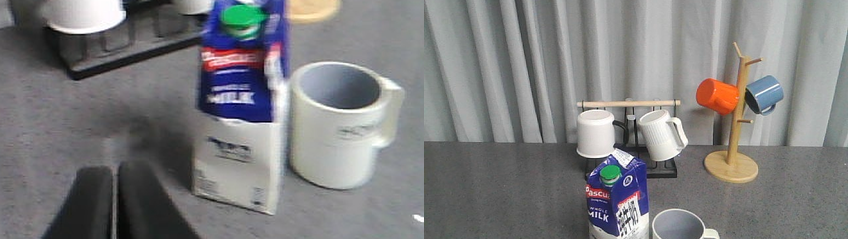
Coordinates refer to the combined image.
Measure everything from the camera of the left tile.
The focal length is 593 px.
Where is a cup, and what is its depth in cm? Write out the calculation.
Position in the image: (339, 124)
Edge pixels: (344, 190), (347, 64)
Size in pixels = sqrt((347 - 344)^2 + (190 - 64)^2) = 126 px
Real size ≈ 12.2 cm
Distance from the camera = focal length * real size / size in pixels = 593 * 12.2 / 126 = 57.4 cm
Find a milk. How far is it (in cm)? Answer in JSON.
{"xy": [241, 108], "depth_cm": 49.8}
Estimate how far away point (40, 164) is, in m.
0.629
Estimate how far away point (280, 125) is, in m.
0.511
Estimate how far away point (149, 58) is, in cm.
79.1
